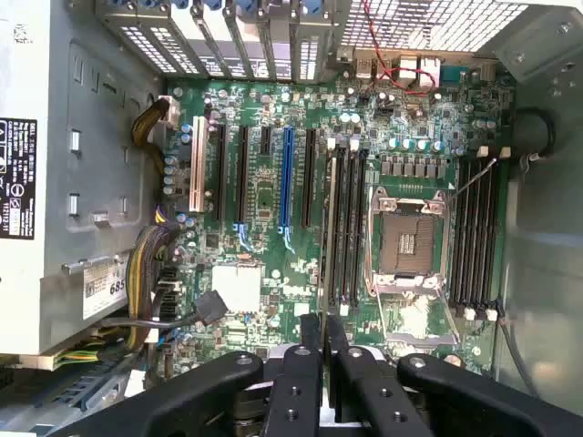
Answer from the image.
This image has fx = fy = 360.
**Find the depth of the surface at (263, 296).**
~336mm

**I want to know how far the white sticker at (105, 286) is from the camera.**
~257mm

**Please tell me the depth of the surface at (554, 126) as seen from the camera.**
~280mm

